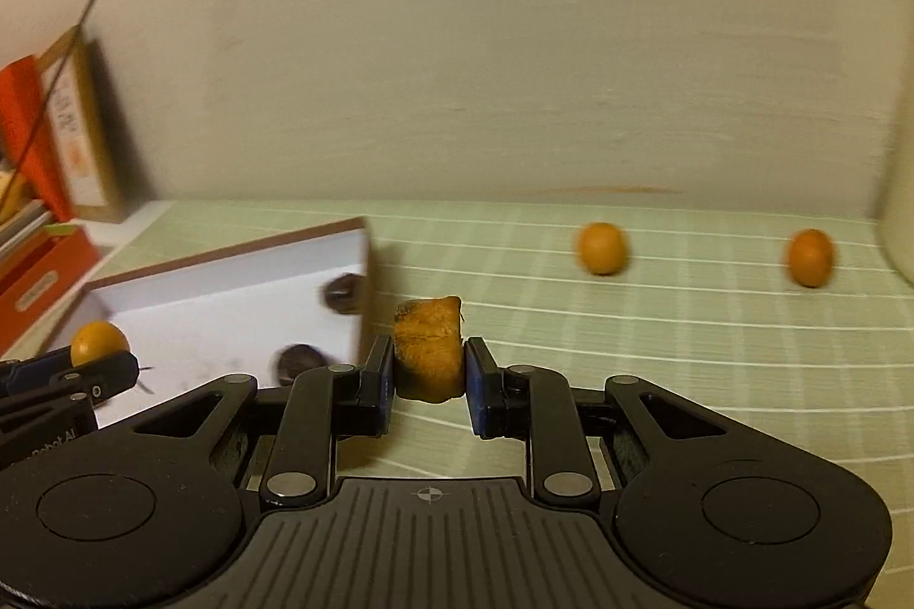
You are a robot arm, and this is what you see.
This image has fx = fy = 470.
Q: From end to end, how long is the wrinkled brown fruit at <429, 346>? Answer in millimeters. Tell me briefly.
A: The span of the wrinkled brown fruit at <429, 346> along its longest direction is 27 millimeters.
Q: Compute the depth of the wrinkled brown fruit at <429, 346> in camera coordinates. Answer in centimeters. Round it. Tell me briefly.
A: The wrinkled brown fruit at <429, 346> has a depth from the camera of 12 centimeters.
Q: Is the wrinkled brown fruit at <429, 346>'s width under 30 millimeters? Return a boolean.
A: true
